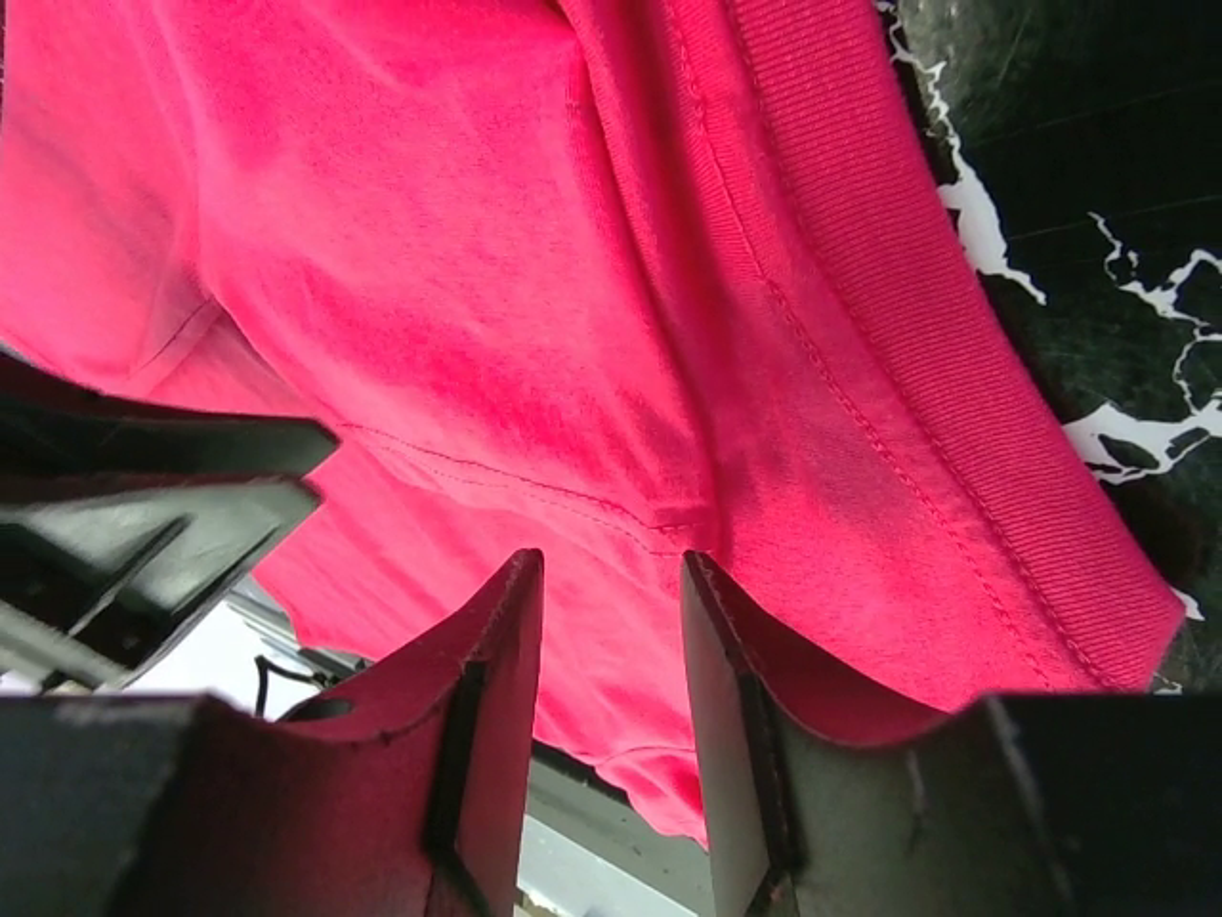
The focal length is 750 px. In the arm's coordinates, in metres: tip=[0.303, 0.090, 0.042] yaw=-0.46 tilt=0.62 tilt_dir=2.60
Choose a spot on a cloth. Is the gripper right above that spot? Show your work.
Cloth: at (608, 272)
Spot straight below the gripper: (654, 513)
Offset right in the image ≈ -0.015 m
Offset up in the image ≈ 0.050 m
Image right, in the arm's axes = (cos(yaw), sin(yaw)) = (cos(-0.46), sin(-0.46)) = (0.896, -0.444)
Image up, in the arm's axes = (-sin(yaw), cos(yaw)) = (0.444, 0.896)
Move = offset right × image right + offset up × image up = -0.015 × (0.896, -0.444) + 0.050 × (0.444, 0.896) = (0.009, 0.051) m
Goal = tip + move = (0.303, 0.090) + (0.009, 0.051) = (0.312, 0.141) m
Distance to move = √(0.009² + 0.051²) = 0.052 m
Lined up (within 0.02 m)? 0.052 ≥ 0.02, so no
